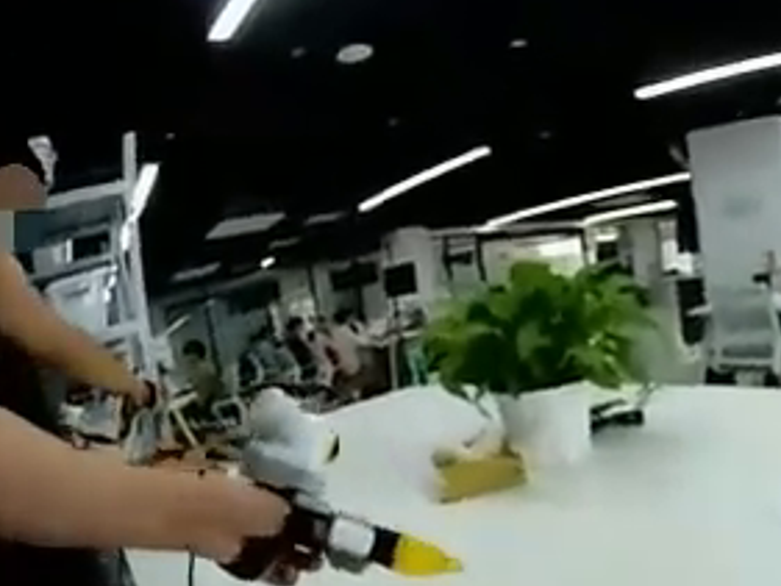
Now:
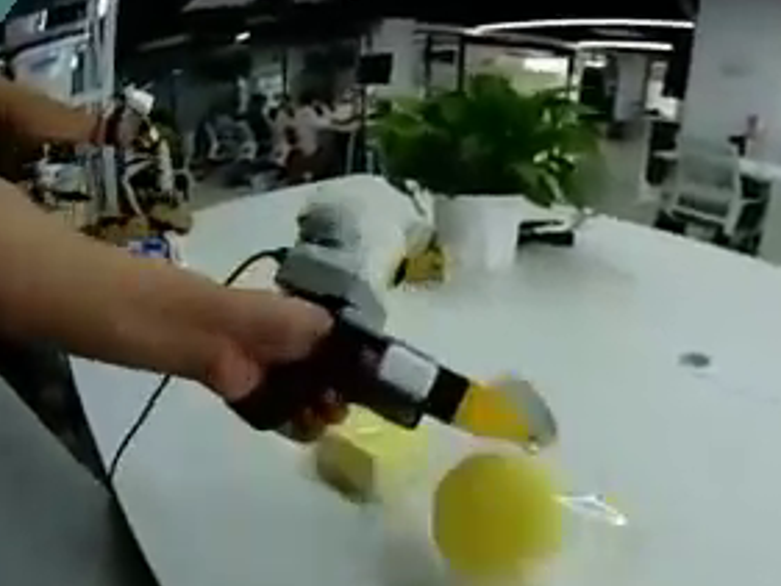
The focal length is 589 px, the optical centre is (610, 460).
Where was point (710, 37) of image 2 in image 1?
[707, 183]
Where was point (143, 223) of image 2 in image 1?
[199, 454]
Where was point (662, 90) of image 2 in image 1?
[677, 248]
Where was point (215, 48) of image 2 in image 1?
[243, 276]
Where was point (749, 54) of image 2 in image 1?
[747, 189]
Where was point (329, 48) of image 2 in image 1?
[351, 265]
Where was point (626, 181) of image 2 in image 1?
[666, 347]
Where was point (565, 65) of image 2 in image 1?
[578, 244]
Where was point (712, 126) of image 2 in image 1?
[734, 270]
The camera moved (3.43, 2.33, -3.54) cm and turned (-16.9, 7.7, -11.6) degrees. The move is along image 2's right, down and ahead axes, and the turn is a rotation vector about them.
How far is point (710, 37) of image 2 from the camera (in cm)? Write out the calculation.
In image 1: (707, 183)
Lens distortion: too large to triangulate
Depth by eye ≈ 447.0 cm
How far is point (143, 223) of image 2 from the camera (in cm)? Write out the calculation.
In image 1: (199, 454)
Lens distortion: too large to triangulate
Depth by eye ≈ 97.9 cm
